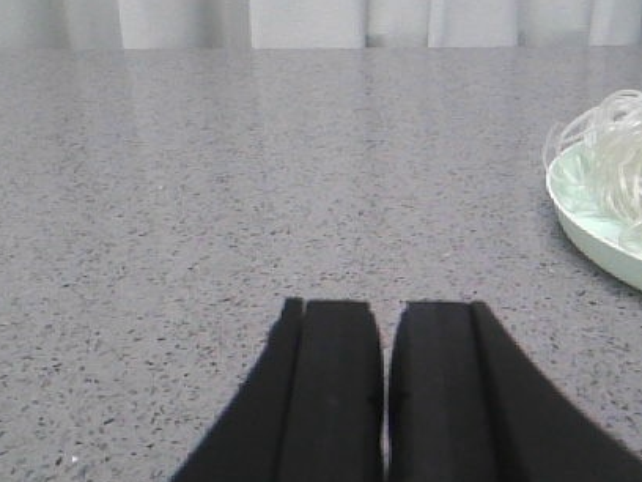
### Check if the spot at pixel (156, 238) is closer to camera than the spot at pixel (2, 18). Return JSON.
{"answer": true}

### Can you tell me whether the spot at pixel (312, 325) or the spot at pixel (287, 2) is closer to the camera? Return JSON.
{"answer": "spot at pixel (312, 325)"}

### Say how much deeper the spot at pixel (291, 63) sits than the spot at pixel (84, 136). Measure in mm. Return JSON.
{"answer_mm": 153}

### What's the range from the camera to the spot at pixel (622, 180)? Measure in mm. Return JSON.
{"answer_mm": 341}

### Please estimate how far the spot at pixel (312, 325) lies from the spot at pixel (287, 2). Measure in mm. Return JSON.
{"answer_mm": 630}

